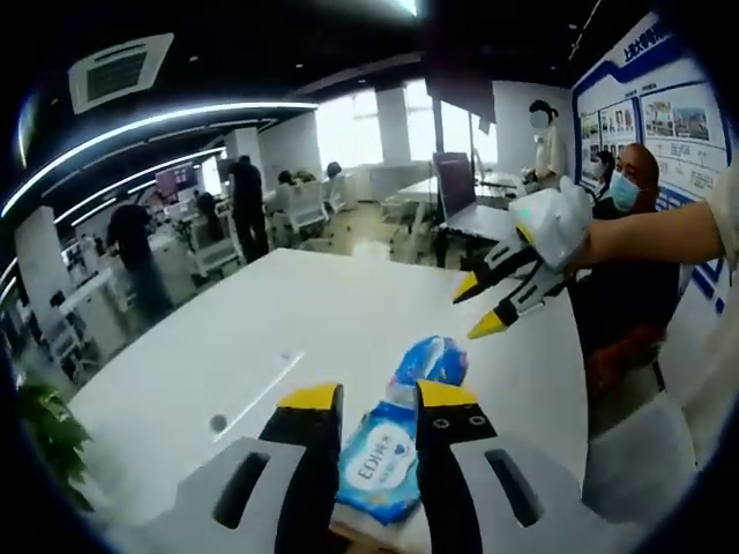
depth of the spot at (282, 147) relative to the wipes pack located at (379, 462), how much more
I need it in metres. 4.91 meters.
depth of the spot at (230, 231) relative to the small pack located at (430, 360), how much more
I need it in metres. 1.71 meters.
depth of the spot at (458, 143) relative to the spot at (252, 253), how much more
I need it in metres. 1.09 meters.
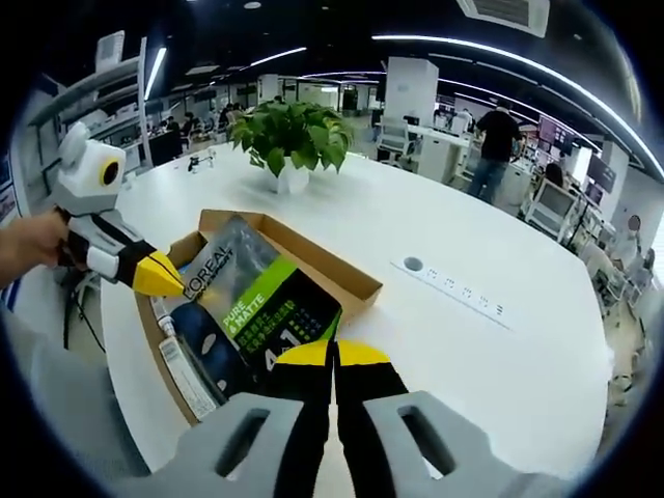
depth of the spot at (335, 93) relative to the box located at (322, 259), how much more
I need it in metres. 4.80 meters.
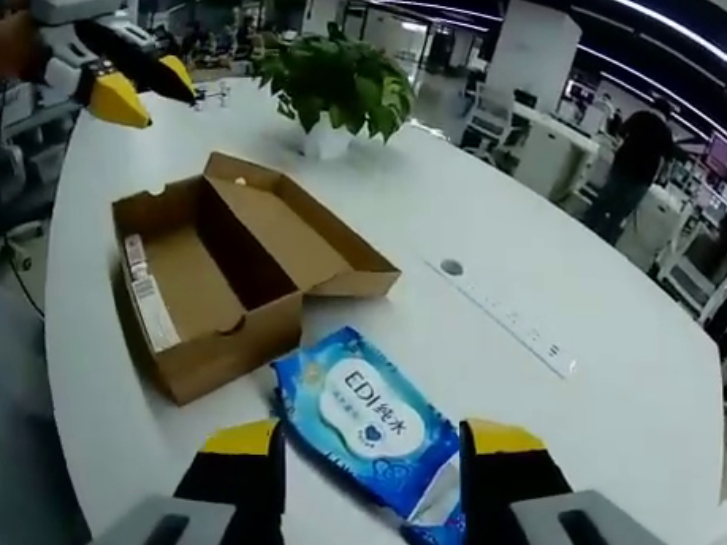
depth of the spot at (634, 209) relative to the open shoe box located at (220, 284), how much more
I need it in metres. 1.56 meters.
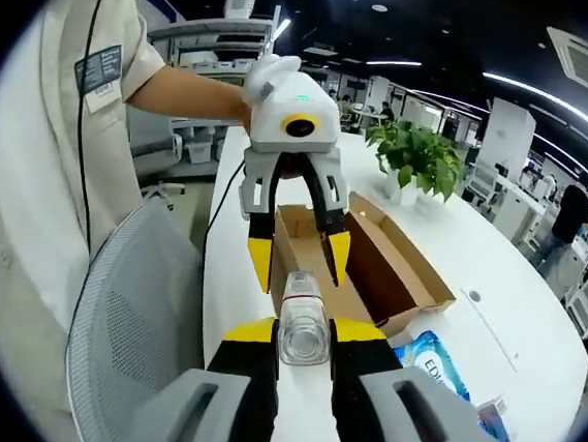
depth of the spot at (472, 110) relative to the potted plant located at (418, 150), how much more
I need it in metres. 3.17 meters.
